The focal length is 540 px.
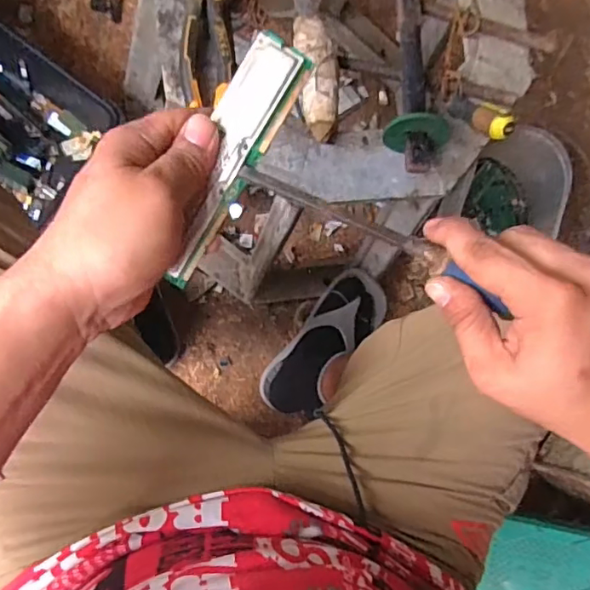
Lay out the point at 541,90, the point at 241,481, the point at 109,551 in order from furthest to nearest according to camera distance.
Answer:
the point at 541,90, the point at 241,481, the point at 109,551

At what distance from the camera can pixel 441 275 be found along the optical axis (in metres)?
0.287

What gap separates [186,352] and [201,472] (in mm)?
489

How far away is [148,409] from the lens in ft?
1.296

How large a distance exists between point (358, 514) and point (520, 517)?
570 mm

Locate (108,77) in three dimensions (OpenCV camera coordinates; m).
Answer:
(-0.295, -0.338, 0.896)

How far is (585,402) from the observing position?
0.820ft

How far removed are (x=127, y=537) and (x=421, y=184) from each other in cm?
44.4

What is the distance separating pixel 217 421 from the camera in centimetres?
41.3

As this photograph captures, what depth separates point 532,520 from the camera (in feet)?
2.673

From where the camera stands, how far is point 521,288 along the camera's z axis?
0.252 meters

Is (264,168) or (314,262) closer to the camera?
(264,168)

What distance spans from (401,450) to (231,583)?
7.55 inches

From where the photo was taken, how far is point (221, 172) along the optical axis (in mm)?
283

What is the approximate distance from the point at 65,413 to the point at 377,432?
0.242 meters

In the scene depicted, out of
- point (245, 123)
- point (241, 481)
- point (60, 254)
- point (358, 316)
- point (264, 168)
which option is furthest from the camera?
point (358, 316)

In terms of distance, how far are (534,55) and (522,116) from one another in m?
0.123

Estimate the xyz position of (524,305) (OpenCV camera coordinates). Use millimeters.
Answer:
(106, 6, 252)

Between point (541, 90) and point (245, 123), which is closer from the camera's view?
point (245, 123)

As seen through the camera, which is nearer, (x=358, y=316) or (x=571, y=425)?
(x=571, y=425)

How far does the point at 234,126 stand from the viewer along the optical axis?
28.4 centimetres

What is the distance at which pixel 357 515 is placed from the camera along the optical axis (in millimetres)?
385

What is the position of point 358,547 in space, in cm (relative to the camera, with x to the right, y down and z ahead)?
(4.6, 18.1, 36.6)
